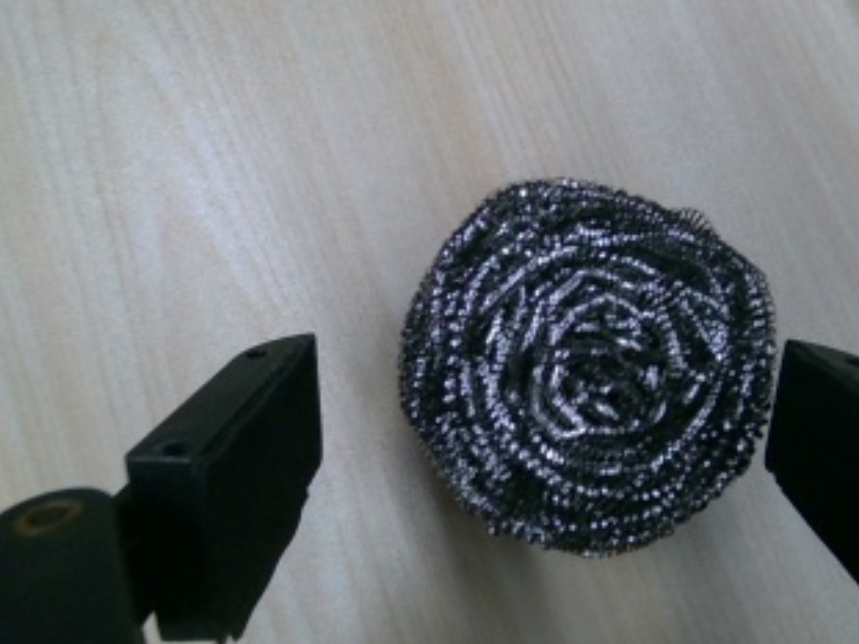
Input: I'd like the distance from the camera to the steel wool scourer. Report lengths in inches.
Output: Estimated at 3.4 inches.
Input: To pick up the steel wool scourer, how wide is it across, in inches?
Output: roughly 2.3 inches
